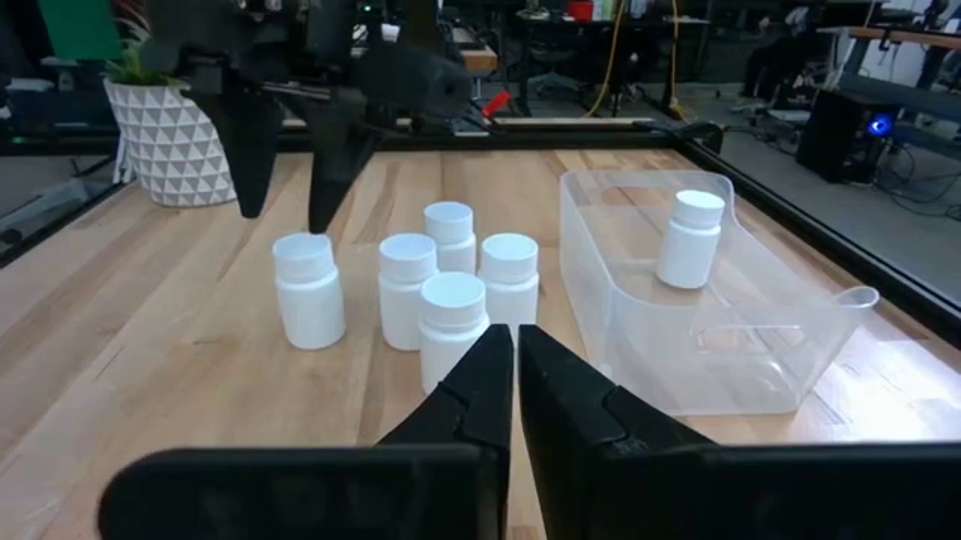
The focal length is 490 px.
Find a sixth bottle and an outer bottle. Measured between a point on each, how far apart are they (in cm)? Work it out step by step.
Sixth bottle: at (691, 237), depth ~ 36.5 cm
Outer bottle: at (308, 290), depth ~ 30.4 cm
Difference across the image ~ 26.7 cm
Depth difference = 36.5 - 30.4 = 6.1 cm
Distance = sqrt(difference across the image**2 + depth difference**2) = sqrt(26.7**2 + 6.1**2) = 27.4 cm
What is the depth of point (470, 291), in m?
0.265
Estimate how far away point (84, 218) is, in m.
0.504
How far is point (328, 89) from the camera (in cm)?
26.2
